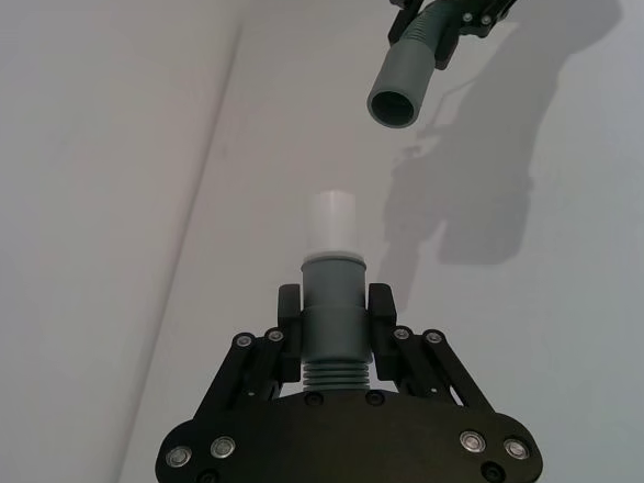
| range to the point at <290, 183> | 499 mm |
| true distance the point at <362, 218> to the point at <290, 183> | 120 mm |
| camera depth of the point at <494, 236> | 341 mm |
| range the point at <586, 110> to the point at <494, 236> | 122 mm |
| the point at <597, 310> camera depth | 280 mm |
| depth at the point at <80, 294> | 441 mm |
| the point at <586, 110> range from camera | 339 mm |
| camera depth of the point at <362, 218> | 416 mm |
